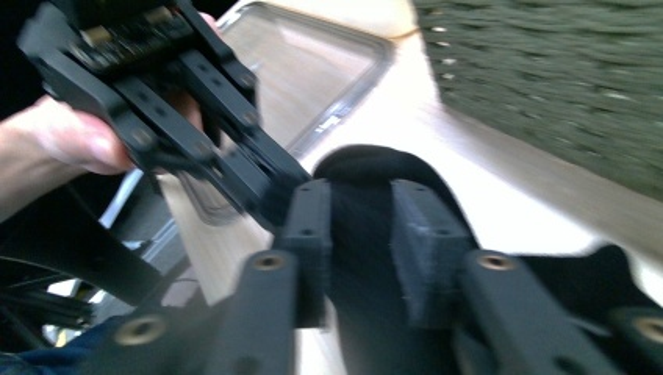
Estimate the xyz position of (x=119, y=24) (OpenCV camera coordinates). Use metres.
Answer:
(-0.093, -0.071, 0.148)

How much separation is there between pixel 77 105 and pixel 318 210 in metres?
0.12

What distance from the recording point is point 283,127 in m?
0.28

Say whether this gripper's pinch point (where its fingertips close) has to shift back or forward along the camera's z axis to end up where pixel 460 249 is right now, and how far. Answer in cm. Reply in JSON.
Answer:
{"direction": "back", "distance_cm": 4.0}

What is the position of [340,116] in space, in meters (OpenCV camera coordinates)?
(0.007, -0.052, 0.253)

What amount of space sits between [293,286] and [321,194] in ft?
0.12

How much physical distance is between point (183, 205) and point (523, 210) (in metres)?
0.25

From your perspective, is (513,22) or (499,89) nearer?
(513,22)

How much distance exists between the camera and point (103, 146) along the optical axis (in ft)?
0.45

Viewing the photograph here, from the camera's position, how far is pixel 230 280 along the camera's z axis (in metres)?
0.22

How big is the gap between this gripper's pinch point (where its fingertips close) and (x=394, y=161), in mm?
92

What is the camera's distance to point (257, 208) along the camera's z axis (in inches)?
5.34

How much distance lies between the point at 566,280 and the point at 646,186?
0.10 metres

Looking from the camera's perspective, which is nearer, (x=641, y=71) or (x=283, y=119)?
(x=641, y=71)

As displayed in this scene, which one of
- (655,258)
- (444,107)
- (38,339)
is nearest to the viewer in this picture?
(655,258)

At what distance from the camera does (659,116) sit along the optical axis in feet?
0.37

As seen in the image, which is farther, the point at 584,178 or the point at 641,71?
the point at 584,178

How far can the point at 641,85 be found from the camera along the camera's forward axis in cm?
10.8

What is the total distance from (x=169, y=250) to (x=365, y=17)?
122.9 centimetres

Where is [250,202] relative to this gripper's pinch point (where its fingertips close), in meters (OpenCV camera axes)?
(-0.041, 0.000, 0.025)

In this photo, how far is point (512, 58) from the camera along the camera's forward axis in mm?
142

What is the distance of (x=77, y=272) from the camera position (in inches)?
17.28

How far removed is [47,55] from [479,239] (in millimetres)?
199

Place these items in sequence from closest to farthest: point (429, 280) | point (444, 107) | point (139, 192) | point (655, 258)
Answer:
point (429, 280), point (655, 258), point (444, 107), point (139, 192)

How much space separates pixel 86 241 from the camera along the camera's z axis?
0.43 metres

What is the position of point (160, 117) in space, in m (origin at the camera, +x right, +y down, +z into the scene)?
(-0.069, -0.028, 0.136)

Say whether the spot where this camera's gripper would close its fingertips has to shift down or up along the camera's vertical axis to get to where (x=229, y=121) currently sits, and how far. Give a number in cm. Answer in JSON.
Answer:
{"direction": "up", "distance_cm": 3.8}
